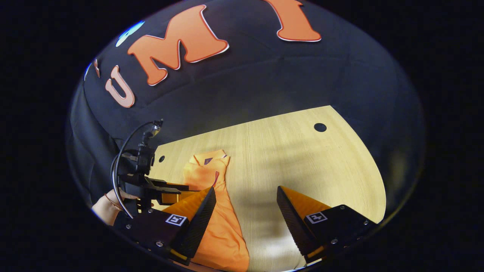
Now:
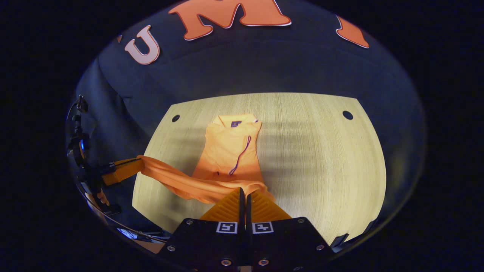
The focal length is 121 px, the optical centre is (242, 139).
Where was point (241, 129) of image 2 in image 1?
[212, 165]
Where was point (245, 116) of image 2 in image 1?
[216, 153]
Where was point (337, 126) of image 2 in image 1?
[308, 143]
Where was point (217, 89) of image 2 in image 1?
[191, 129]
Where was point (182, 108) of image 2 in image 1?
[166, 149]
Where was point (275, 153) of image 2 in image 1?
[242, 184]
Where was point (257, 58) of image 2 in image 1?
[213, 95]
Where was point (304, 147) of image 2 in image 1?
[271, 173]
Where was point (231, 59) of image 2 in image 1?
[192, 101]
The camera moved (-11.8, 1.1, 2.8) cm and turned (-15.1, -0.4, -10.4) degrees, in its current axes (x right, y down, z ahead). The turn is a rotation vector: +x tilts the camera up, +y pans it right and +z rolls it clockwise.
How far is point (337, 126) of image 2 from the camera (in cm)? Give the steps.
In image 1: (308, 143)
Lens distortion: too large to triangulate
Depth by eye ≈ 35.5 cm
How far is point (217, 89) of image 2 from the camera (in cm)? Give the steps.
In image 1: (191, 129)
Lens distortion: too large to triangulate
Depth by eye ≈ 53.8 cm
